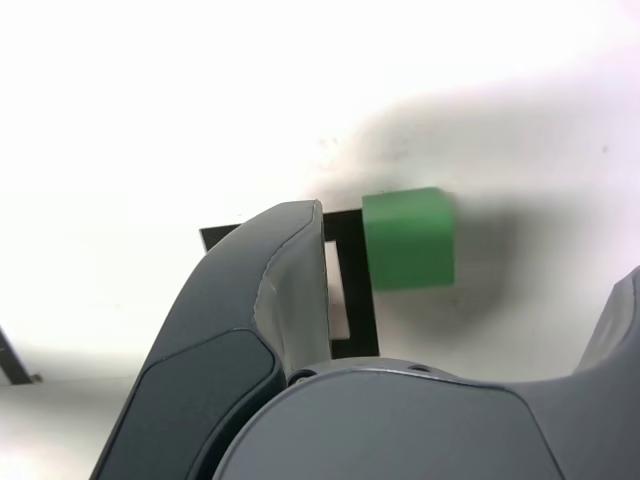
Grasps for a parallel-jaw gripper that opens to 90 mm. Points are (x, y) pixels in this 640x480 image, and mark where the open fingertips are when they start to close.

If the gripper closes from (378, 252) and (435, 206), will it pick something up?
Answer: No

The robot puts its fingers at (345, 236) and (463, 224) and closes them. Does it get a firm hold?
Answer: Yes

